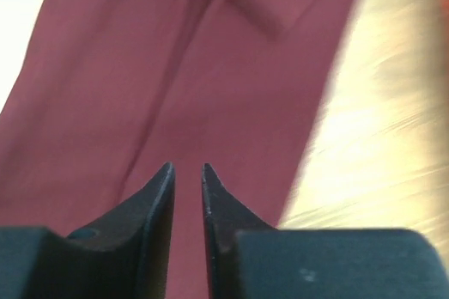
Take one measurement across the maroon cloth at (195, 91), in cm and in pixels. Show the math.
Real size ≈ 22.9 cm
Edge pixels: (36, 25), (306, 138)
Apparent size = √((306 - 36)² + (138 - 25)²) = 293 px
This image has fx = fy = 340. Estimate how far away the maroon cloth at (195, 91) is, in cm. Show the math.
Distance from the camera = focal length · real size / apparent size = 340 · 22.9 / 293 = 26.6 cm
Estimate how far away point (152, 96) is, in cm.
25.2
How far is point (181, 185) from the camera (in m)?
0.260
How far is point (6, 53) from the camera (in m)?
0.221
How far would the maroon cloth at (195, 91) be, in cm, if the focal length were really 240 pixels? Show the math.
Distance from the camera = focal length · real size / apparent size = 240 · 22.9 / 293 = 18.8 cm
